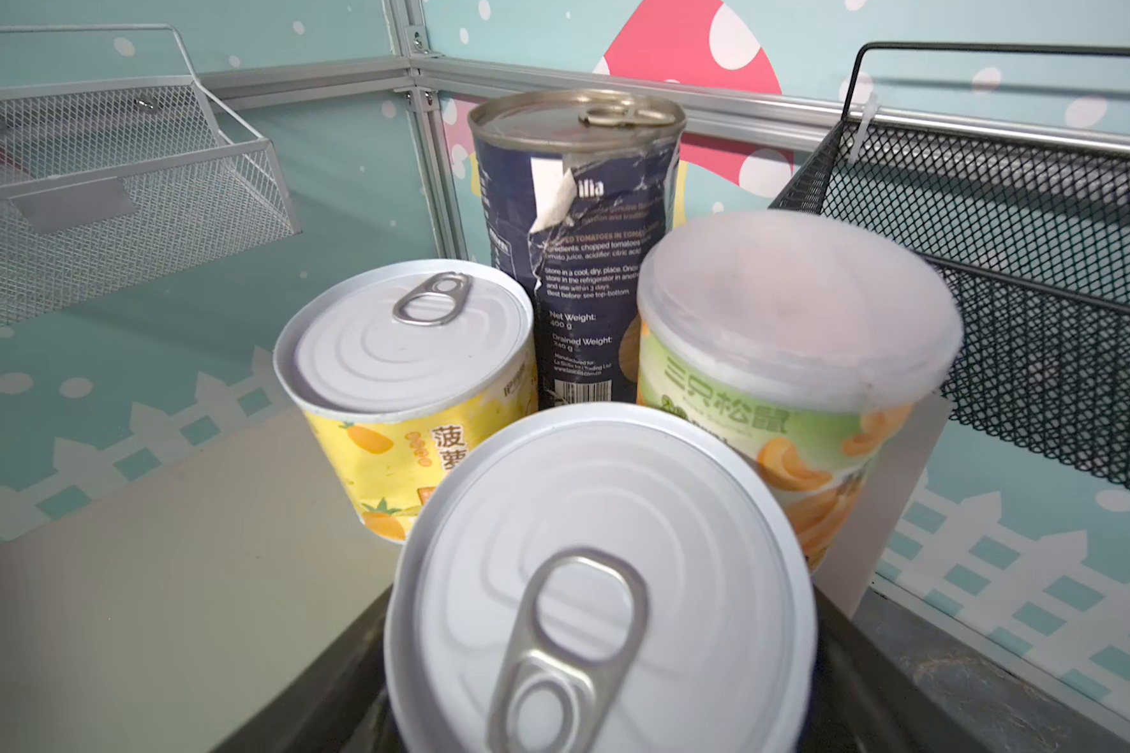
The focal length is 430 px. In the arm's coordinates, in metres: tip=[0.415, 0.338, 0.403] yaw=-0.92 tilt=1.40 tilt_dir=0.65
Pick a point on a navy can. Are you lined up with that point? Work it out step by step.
Navy can: pixel (582, 253)
Where the gripper would land if lowered straight down: (597, 598)
Offset right in the picture ≈ -0.006 m
Offset up in the picture ≈ 0.085 m
Picture right, in the arm's axes = (cos(yaw), sin(yaw)) = (cos(-0.92), sin(-0.92)) = (0.606, -0.796)
Picture up, in the arm's axes = (-sin(yaw), cos(yaw)) = (0.796, 0.606)
Move = offset right · picture right + offset up · picture up = -0.006 · (0.606, -0.796) + 0.085 · (0.796, 0.606) = (0.064, 0.056) m
Goal = tip + move = (0.415, 0.338) + (0.064, 0.056) = (0.479, 0.394) m
Distance to move = √(0.064² + 0.056²) = 0.085 m
Lined up (within 0.02 m)? 0.085 ≥ 0.02, so no
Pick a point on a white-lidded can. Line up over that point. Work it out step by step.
White-lidded can: pixel (795, 358)
Where the gripper would land if lowered straight down: (597, 598)
Offset right in the picture ≈ 0.038 m
Offset up in the picture ≈ 0.022 m
Picture right, in the arm's axes = (cos(yaw), sin(yaw)) = (cos(-0.92), sin(-0.92)) = (0.606, -0.796)
Picture up, in the arm's axes = (-sin(yaw), cos(yaw)) = (0.796, 0.606)
Move = offset right · picture right + offset up · picture up = 0.038 · (0.606, -0.796) + 0.022 · (0.796, 0.606) = (0.041, -0.017) m
Goal = tip + move = (0.415, 0.338) + (0.041, -0.017) = (0.456, 0.321) m
Distance to move = √(0.041² + (-0.017)²) = 0.044 m
Lined up before moving (within 0.02 m)? 0.044 ≥ 0.02, so no
